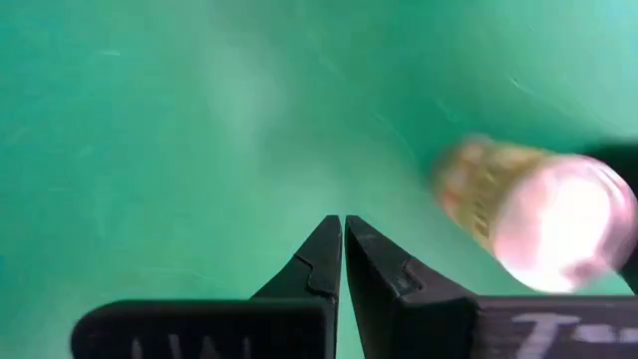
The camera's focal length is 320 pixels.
the surface at (162, 267) depth estimate:
28 centimetres.
measured depth of the surface at (102, 226):
27 centimetres.
estimated depth of the surface at (514, 18):
23 centimetres.
distance from camera to the surface at (619, 230):
16 centimetres.
the surface at (448, 46) range from camera:
23 centimetres.
the surface at (448, 46)–the surface at (101, 191) distance:
29 centimetres.
the surface at (101, 191) depth estimate:
26 centimetres.
